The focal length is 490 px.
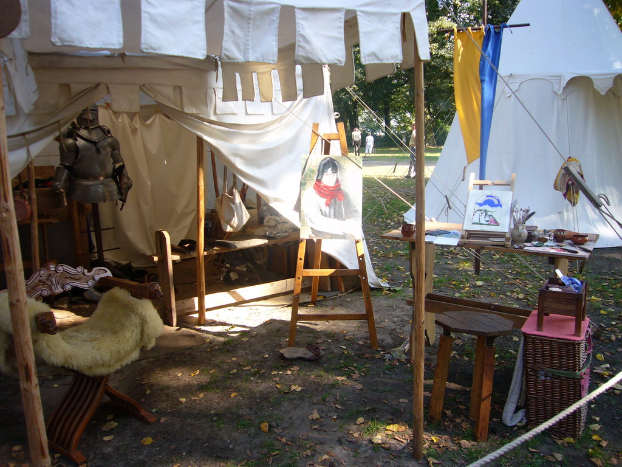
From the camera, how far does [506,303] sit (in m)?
5.09

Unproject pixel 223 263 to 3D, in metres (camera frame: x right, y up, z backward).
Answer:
(-1.07, -0.37, -6.08)

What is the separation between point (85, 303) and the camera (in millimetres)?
5391

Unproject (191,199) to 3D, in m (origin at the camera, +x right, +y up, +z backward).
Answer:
(-1.63, 0.47, -6.74)

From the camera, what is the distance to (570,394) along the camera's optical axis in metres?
2.87

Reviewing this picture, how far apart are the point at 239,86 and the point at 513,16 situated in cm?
599

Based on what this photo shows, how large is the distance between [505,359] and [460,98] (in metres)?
2.54

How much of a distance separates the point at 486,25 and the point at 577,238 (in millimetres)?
2310

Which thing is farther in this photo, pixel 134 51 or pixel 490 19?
pixel 490 19

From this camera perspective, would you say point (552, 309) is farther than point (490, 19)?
No

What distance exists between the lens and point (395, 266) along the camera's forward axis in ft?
21.4

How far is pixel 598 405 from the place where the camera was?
320 cm

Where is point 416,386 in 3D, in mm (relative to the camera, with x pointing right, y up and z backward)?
(570, -827, -2678)

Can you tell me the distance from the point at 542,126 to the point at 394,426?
6.03m

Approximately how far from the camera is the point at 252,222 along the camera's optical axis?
597 cm

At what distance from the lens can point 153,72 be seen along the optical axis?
3908 mm

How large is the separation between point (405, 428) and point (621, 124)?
6661mm

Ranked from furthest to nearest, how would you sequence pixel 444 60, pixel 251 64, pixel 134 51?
pixel 444 60
pixel 251 64
pixel 134 51

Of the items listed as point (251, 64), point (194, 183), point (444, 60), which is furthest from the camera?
point (444, 60)

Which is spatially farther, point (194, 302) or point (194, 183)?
point (194, 183)

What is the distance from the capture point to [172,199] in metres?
6.70

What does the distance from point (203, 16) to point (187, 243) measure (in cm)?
328

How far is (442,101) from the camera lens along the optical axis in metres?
21.7
